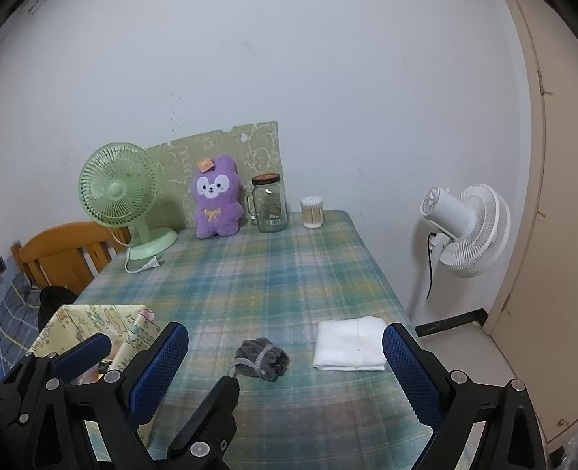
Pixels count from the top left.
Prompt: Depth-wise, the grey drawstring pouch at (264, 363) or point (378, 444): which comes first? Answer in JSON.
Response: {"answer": "point (378, 444)"}

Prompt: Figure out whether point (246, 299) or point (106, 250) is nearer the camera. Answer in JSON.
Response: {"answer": "point (246, 299)"}

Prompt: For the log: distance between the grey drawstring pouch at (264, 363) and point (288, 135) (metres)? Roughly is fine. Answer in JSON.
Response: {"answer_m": 0.59}

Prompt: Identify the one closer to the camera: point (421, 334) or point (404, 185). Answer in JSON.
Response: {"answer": "point (404, 185)"}

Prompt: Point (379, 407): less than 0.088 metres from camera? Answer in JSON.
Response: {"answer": false}

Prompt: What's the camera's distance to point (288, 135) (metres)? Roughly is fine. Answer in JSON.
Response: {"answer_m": 0.65}

